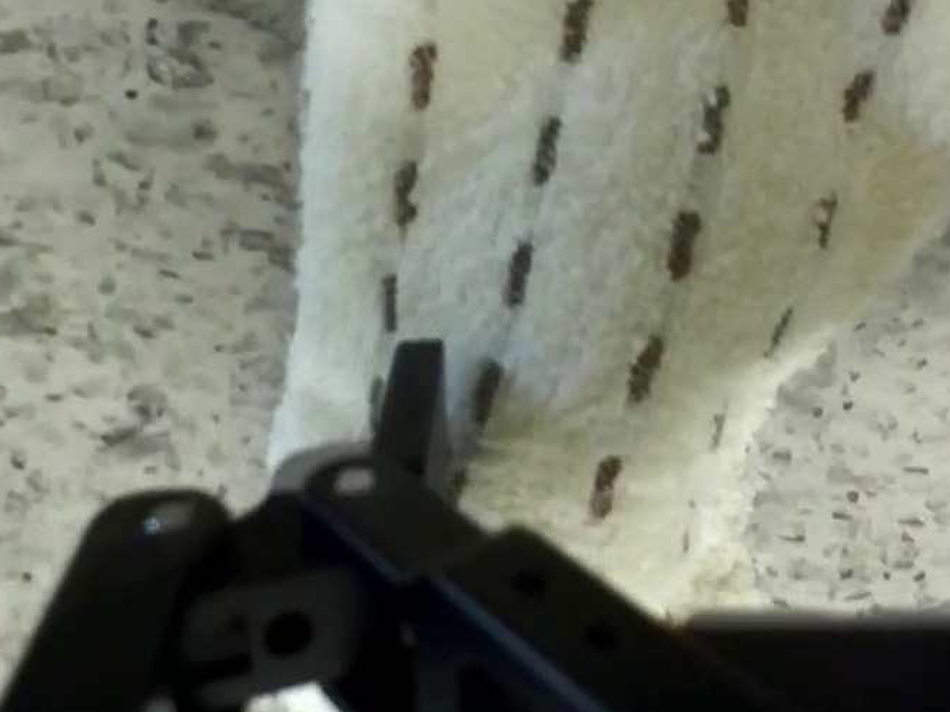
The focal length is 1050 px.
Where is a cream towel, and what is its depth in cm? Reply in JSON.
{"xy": [686, 5], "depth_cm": 13.7}
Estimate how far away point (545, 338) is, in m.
0.152
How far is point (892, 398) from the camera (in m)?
0.202
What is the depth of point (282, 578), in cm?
11.1
